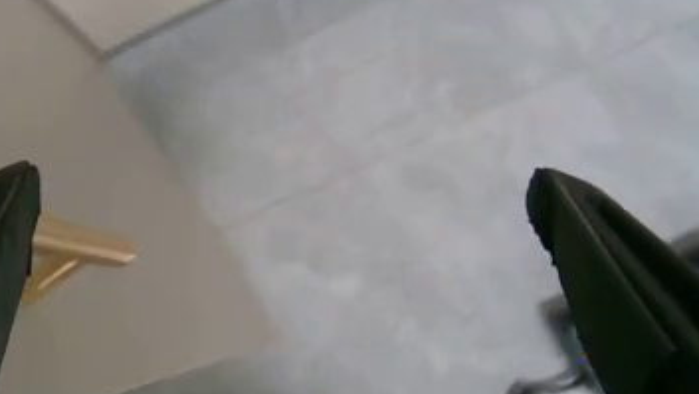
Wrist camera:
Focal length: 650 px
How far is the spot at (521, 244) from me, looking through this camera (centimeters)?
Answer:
The spot at (521, 244) sits about 76.5 cm away.
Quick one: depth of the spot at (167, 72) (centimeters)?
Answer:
Estimated at 83.6 cm.
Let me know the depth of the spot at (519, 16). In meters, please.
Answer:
0.832 m from the camera.
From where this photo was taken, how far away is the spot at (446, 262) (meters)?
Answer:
About 0.767 m.
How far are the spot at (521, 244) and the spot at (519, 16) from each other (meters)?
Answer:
It's about 0.280 m.
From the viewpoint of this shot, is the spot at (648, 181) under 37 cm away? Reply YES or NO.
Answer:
NO
